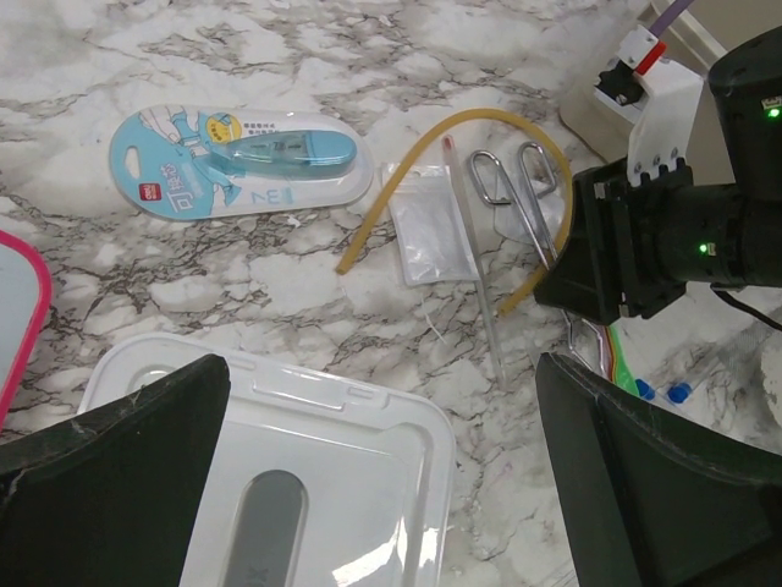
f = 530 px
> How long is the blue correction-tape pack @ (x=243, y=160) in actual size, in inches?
About 6.6in.
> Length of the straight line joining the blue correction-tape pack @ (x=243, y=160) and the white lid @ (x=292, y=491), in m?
About 0.203m.
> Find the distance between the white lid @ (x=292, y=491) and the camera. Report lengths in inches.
About 11.5in.
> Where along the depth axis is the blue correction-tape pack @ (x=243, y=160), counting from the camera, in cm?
About 33.5cm.
